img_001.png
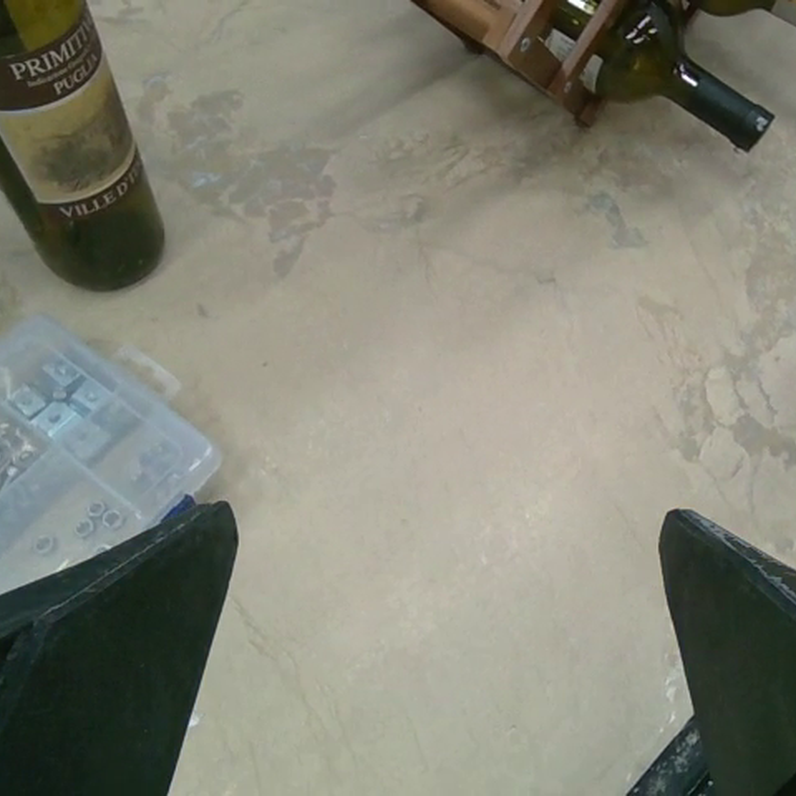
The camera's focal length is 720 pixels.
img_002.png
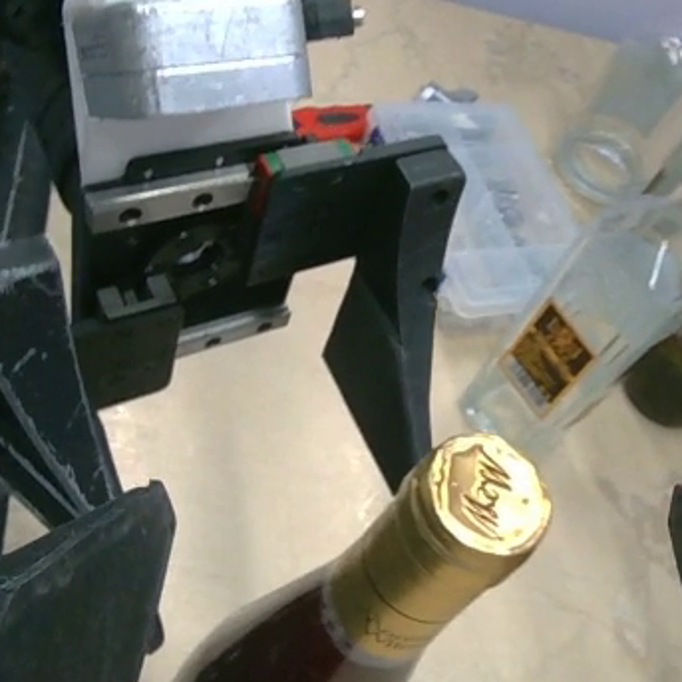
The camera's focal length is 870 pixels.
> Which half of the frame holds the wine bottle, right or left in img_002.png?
right
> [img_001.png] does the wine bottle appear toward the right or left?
right
